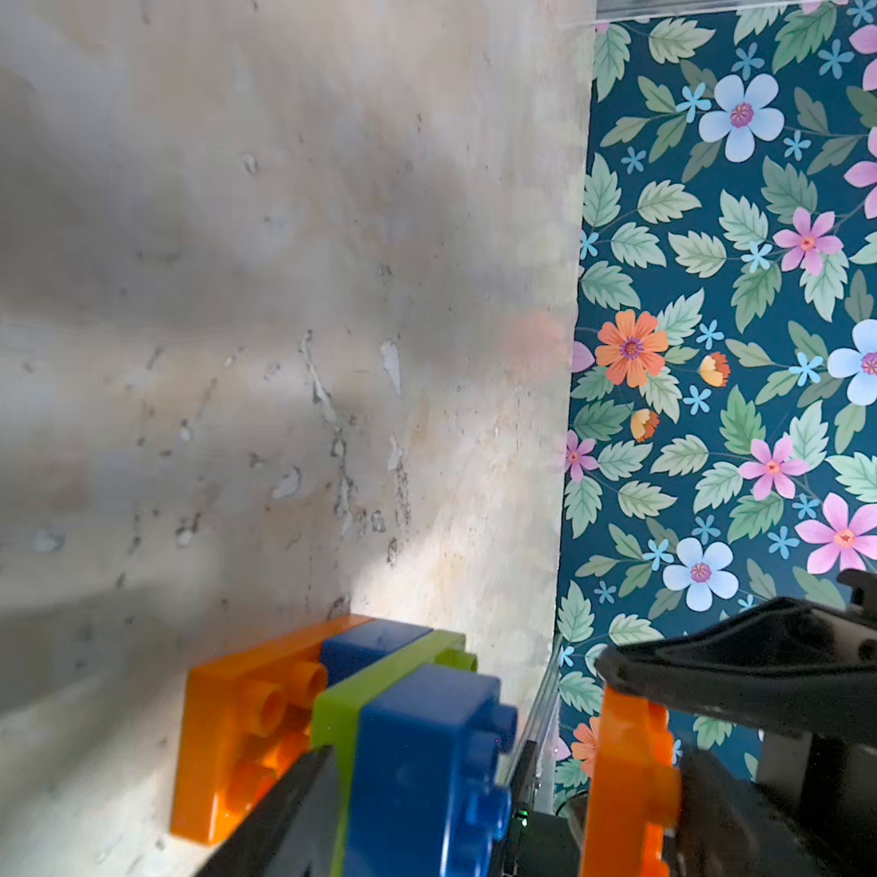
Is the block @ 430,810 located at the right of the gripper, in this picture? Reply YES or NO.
NO
